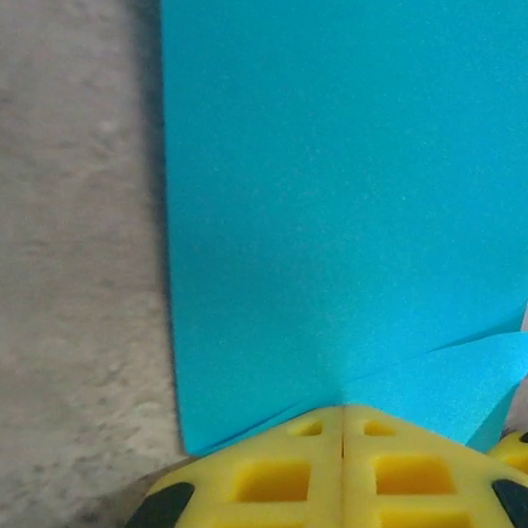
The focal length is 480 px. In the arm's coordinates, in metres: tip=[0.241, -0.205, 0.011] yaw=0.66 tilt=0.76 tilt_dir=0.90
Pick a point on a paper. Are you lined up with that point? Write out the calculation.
Paper: pixel (367, 114)
Spot straight below the gripper: (333, 429)
Gap right in the image ≈ 0.005 m
Gap up in the image ≈ 0.059 m
Image right, in the arm's axes = (cos(yaw), sin(yaw)) = (cos(0.66), sin(0.66)) = (0.790, 0.613)
Image up, in the arm's axes = (-sin(yaw), cos(yaw)) = (-0.613, 0.790)
Move = gap right · image right + gap up · image up = 0.005 · (0.790, 0.613) + 0.059 · (-0.613, 0.790) = (-0.032, 0.050) m
Goal = tip + move = (0.241, -0.205) + (-0.032, 0.050) = (0.209, -0.155) m
Length of the move = √((-0.032)² + 0.050²) = 0.059 m
Lined up (within 0.02 m)? 0.059 ≥ 0.02, so no
